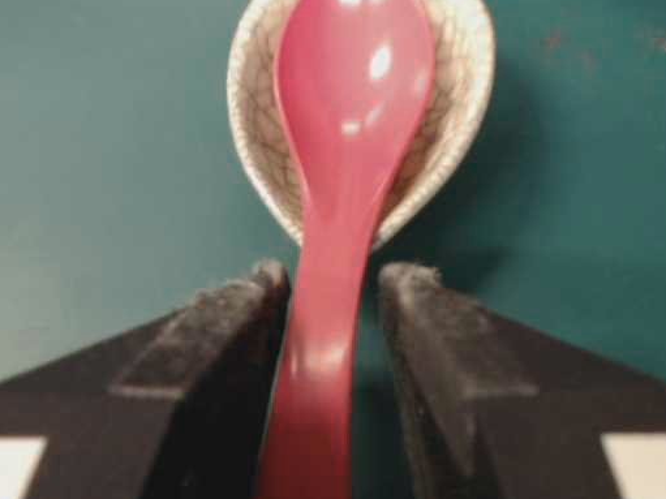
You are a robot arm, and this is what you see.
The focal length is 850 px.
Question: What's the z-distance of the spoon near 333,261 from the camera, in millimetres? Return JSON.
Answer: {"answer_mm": 173}

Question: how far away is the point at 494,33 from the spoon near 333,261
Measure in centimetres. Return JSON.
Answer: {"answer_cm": 10.1}

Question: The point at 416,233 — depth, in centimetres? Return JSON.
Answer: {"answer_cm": 20.6}

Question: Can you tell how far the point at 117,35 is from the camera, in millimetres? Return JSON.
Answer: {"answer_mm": 248}

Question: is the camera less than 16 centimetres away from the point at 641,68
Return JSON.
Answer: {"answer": false}

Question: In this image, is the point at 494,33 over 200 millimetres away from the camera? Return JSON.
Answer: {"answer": true}

